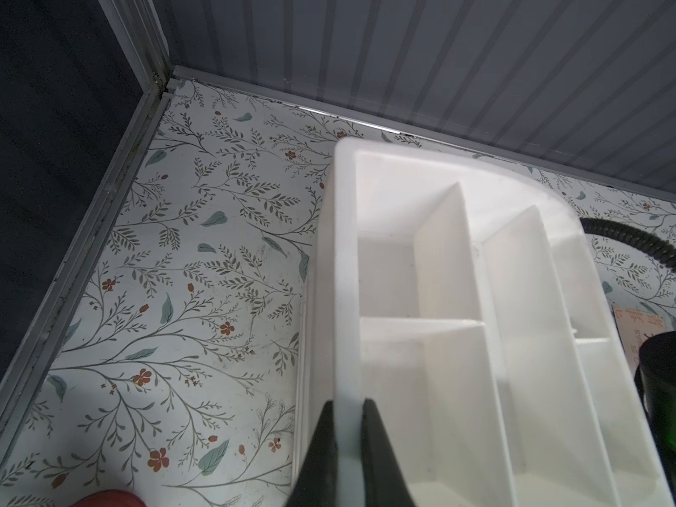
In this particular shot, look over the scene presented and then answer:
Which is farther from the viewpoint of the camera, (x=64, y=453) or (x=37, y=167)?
(x=37, y=167)

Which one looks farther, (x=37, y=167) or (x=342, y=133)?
(x=342, y=133)

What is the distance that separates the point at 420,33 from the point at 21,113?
47.3 centimetres

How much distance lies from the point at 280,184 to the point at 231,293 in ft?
0.527

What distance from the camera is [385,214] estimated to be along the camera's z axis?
178 millimetres

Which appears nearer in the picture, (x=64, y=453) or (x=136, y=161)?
(x=64, y=453)

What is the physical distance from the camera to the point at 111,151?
42.8 centimetres

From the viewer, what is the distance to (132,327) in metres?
0.320

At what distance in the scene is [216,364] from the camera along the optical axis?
0.321 metres

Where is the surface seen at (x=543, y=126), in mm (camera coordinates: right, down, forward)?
(372, -214, 499)

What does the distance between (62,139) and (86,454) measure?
1.069ft

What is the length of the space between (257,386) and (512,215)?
0.295 meters

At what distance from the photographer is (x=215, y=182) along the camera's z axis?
39.8 cm

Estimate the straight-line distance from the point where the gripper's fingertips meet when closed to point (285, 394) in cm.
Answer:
25.4

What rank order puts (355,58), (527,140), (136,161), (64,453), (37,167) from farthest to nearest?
(527,140) → (355,58) → (136,161) → (37,167) → (64,453)

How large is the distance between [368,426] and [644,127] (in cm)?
70.3

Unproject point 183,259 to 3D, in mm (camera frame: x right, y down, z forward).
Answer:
(-189, 7, 355)

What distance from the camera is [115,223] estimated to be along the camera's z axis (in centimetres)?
35.7

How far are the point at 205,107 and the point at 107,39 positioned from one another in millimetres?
132

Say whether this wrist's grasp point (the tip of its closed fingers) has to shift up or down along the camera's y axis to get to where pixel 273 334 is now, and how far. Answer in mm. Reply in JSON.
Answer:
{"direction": "down", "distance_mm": 40}

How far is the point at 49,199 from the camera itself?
0.342 meters

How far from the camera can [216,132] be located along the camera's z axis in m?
0.428

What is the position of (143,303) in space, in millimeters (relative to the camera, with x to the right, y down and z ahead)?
(-220, 54, 330)

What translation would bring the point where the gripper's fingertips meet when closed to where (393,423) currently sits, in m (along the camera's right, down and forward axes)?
(0.029, 0.040, 0.066)

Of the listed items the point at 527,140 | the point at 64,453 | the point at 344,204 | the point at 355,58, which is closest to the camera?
the point at 344,204

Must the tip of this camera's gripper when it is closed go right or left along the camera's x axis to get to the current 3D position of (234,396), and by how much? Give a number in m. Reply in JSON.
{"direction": "left", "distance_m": 0.115}

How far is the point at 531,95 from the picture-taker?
0.452m
